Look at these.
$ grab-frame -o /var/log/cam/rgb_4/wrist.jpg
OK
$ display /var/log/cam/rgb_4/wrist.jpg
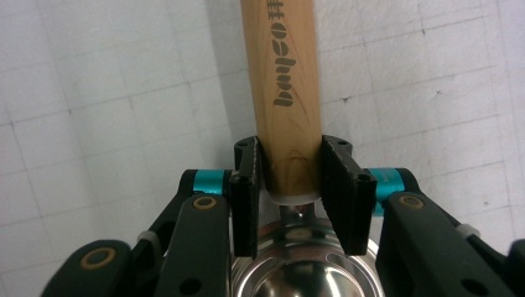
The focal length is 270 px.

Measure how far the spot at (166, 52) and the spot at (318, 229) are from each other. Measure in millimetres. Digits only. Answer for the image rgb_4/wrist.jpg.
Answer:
87
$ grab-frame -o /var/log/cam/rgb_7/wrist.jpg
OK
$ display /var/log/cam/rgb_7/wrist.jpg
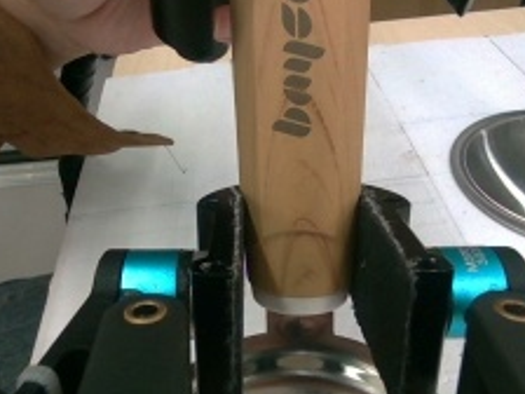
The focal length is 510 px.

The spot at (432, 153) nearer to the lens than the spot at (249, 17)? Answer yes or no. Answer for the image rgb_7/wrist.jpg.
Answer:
No.
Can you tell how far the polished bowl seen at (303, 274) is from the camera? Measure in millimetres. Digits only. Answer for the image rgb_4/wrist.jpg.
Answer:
90
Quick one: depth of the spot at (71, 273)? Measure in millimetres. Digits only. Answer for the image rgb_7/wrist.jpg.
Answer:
303
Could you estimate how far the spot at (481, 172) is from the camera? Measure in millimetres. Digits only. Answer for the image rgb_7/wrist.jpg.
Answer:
345
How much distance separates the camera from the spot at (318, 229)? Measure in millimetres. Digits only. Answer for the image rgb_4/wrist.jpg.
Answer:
88
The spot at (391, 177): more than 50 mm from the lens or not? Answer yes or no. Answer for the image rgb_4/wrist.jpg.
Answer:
Yes.
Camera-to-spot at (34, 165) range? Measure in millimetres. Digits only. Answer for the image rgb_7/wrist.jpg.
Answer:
1491
